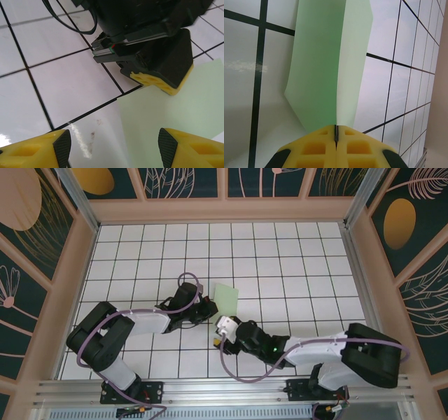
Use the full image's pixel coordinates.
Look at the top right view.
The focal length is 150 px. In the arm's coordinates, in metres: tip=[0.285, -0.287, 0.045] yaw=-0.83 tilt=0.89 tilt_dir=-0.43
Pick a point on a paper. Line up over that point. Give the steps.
Paper: at (321, 63)
Where the gripper would land: (302, 117)
Offset right in the picture ≈ 0.019 m
Offset up in the picture ≈ 0.043 m
Picture right, in the arm's axes = (cos(yaw), sin(yaw)) = (cos(-0.83), sin(-0.83)) = (0.675, -0.738)
Picture up, in the arm's axes = (-sin(yaw), cos(yaw)) = (0.738, 0.675)
Move = offset right × picture right + offset up × picture up = 0.019 × (0.675, -0.738) + 0.043 × (0.738, 0.675) = (0.045, 0.015) m
New position = tip + move = (0.285, -0.287) + (0.045, 0.015) = (0.330, -0.272) m
Length of the move = √(0.045² + 0.015²) = 0.047 m
Lined up already (within 0.02 m)? 0.047 ≥ 0.02, so no
